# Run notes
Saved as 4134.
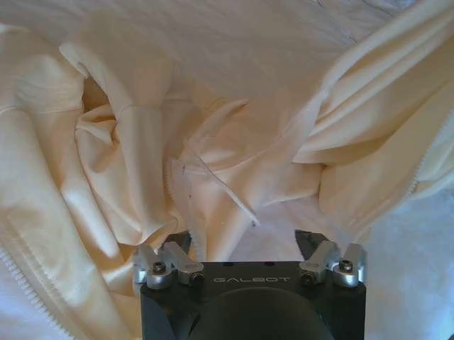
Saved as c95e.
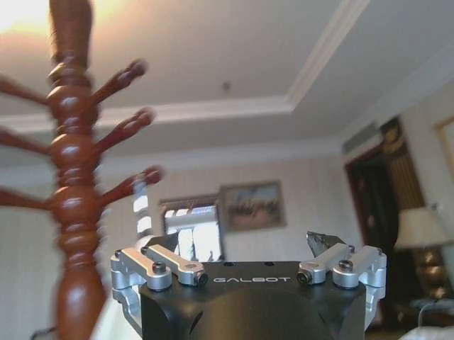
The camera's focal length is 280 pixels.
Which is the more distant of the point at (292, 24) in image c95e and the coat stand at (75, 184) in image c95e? The point at (292, 24) in image c95e
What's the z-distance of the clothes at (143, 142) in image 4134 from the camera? 232 millimeters
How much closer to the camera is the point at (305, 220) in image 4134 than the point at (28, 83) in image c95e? 1751 millimeters
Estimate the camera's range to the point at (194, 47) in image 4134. 469 millimeters
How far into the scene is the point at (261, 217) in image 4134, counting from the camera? 328 millimeters
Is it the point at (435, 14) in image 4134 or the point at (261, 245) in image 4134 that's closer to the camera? The point at (435, 14) in image 4134
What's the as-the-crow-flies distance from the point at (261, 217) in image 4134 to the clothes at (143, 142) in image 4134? 166 millimeters
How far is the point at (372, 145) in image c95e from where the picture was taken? 3259 millimeters
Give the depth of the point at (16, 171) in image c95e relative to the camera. 3403 millimeters
